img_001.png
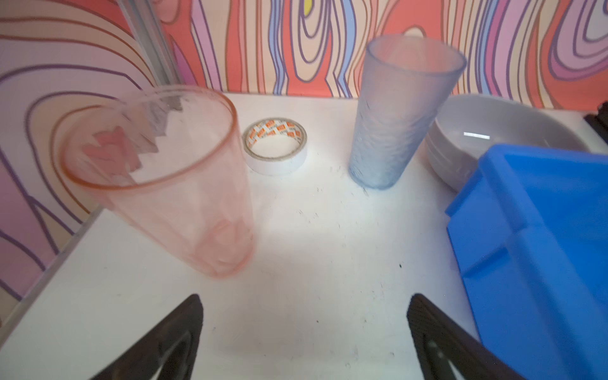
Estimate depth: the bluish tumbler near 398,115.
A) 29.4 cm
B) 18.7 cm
B
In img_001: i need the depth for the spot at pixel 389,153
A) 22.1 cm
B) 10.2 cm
A
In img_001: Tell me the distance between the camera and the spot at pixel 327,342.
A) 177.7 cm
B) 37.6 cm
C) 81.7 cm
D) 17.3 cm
D
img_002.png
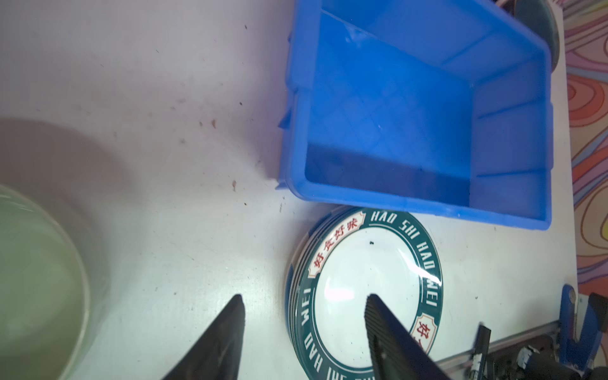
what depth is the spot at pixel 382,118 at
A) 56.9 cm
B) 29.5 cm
B
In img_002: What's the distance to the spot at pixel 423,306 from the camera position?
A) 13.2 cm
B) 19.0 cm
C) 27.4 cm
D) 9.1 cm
C
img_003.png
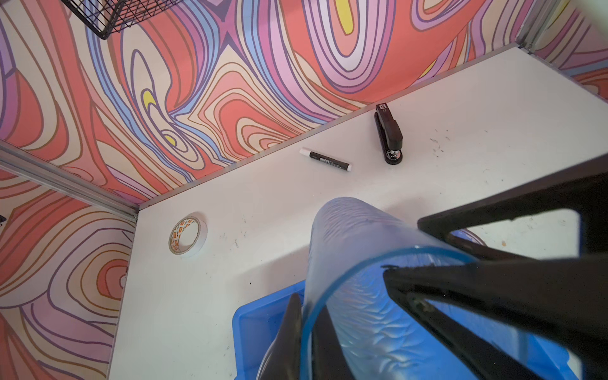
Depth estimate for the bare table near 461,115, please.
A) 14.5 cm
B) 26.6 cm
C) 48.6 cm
C
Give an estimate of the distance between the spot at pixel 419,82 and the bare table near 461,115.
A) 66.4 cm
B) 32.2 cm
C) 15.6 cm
C
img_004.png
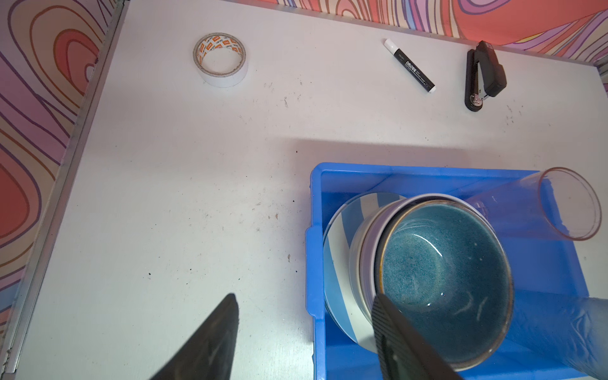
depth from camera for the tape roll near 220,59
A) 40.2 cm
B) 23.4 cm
A
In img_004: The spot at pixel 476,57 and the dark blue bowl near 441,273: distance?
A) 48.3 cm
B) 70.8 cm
A
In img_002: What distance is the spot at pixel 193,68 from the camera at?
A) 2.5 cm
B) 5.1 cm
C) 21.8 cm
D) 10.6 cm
C
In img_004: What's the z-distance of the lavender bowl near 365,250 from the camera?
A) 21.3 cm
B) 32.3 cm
A
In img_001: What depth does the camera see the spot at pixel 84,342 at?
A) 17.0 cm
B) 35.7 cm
A
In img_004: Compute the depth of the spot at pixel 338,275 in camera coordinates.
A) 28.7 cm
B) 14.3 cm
A
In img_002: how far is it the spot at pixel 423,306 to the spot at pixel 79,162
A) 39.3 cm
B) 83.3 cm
A
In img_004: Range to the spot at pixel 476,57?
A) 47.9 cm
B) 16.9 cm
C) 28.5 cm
A
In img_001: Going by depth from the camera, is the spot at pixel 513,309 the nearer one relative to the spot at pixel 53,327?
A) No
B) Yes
B
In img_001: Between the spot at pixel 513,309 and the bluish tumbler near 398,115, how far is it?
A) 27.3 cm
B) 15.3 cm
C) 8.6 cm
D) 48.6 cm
B
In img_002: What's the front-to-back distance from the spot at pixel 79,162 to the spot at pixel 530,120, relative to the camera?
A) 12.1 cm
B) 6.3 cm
A
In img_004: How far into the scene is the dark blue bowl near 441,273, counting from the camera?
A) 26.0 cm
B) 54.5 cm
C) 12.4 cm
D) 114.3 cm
A
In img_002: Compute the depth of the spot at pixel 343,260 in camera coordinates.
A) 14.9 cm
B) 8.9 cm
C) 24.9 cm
C
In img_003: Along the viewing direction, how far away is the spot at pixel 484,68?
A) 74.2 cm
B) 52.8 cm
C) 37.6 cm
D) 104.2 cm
B
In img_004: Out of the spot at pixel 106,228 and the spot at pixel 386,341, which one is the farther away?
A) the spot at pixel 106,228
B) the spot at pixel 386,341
A
